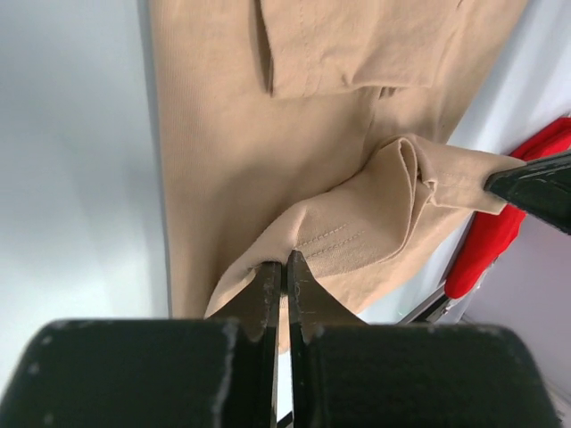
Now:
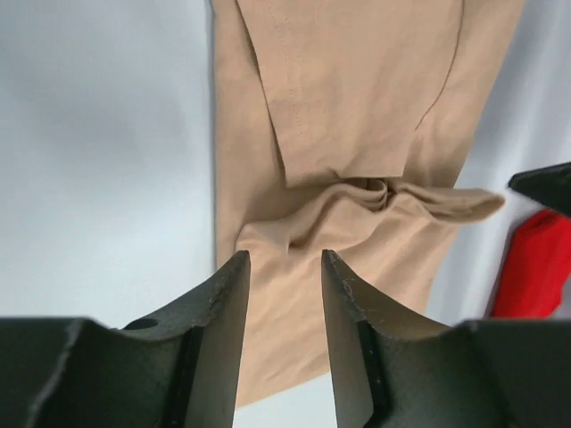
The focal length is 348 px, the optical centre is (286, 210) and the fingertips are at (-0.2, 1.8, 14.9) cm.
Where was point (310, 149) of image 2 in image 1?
[314, 31]
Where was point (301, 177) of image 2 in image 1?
[297, 81]
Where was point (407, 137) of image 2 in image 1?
[445, 26]
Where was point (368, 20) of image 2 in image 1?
out of view
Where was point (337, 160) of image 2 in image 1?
[350, 53]
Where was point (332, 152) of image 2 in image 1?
[343, 39]
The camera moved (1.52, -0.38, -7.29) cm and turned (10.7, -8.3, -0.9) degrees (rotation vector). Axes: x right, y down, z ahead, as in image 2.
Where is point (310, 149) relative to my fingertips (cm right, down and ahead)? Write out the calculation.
Match in image 1: (314, 31)
Lens distortion: small
Corrected for the turn = (314, 31) rotated by (-10.7, 8.3, 0.9) degrees = (364, 105)
Shift in x = 364 - 310 = 54 px
Pixels from centre = 364 - 286 = 78 px
Depth = (focal length · move right - pixels from centre · move ahead) / shift = (348 · 1.52 - 78 · (-7.29)) / 54 = (528.96 - (-568.62)) / 54 = 1097.58 / 54 = 20.3 cm
Right of the camera = (x - centre x) · depth / focal length = (310 - 286) · 20.3 / 348 = 1.4 cm
Down from the camera = (y - centre y) · depth / focal length = (149 - 210) · 20.3 / 348 = -3.6 cm
Offset = (right, down, depth) - fingertips = (1.4, -3.6, 20.3) - (-0.2, 1.8, 14.9) = (1.6, -5.4, 5.4) cm
Between the fingers? no
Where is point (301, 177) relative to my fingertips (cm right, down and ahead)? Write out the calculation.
Match in image 1: (297, 81)
Lens distortion: small
Corrected for the turn = (297, 81) rotated by (-10.7, 8.3, 0.9) degrees = (348, 150)
Shift in x = 348 - 301 = 47 px
Pixels from centre = 348 - 286 = 62 px
Depth = (focal length · move right - pixels from centre · move ahead) / shift = (348 · 1.52 - 62 · (-7.29)) / 47 = (528.96 - (-451.98)) / 47 = 980.94 / 47 = 20.9 cm
Right of the camera = (x - centre x) · depth / focal length = (301 - 286) · 20.9 / 348 = 0.9 cm
Down from the camera = (y - centre y) · depth / focal length = (177 - 210) · 20.9 / 348 = -2.0 cm
Offset = (right, down, depth) - fingertips = (0.9, -2.0, 20.9) - (-0.2, 1.8, 14.9) = (1.1, -3.8, 6.0) cm
Between the fingers? no
